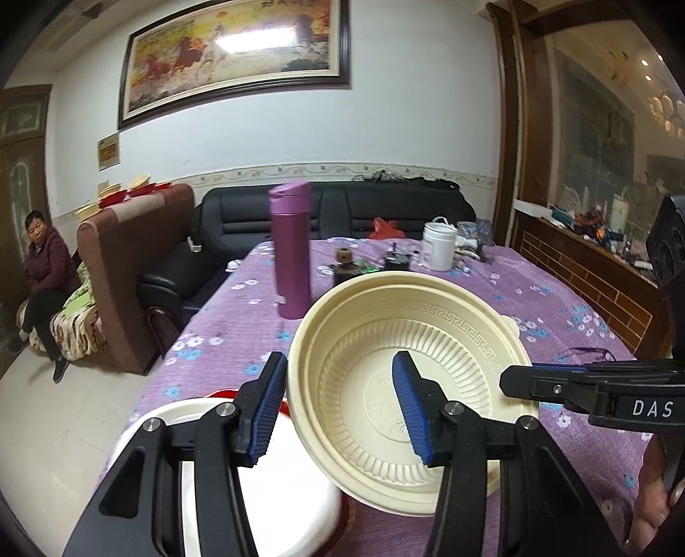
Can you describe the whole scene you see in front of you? I'm in a living room, facing a table covered with a flowery cloth that holds a cream basin, a tall flask and some containers. Behind it are a black sofa and a large framed picture on the wall. A person is seated off to the left.
Estimate depth: the purple flask at (291,253). Report lengths in cm. Answer in JSON. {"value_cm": 40.1}
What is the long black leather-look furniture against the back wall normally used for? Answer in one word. Sitting
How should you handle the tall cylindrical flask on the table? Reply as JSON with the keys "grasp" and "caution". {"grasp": "close the jaws around the middle of the body", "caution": "keep it upright, since it may contain liquid"}
How far should the jaws open to grab the purple flask at (291,253) (cm)? Answer in JSON. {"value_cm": 5.5}
